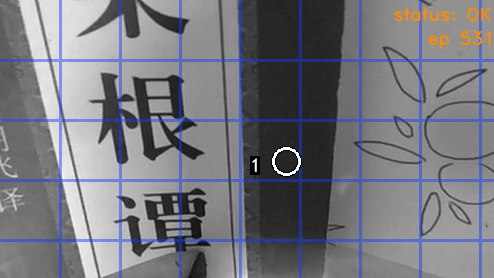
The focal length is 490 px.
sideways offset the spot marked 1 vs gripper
4 mm to the right.
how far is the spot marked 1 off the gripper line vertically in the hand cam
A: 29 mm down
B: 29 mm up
B
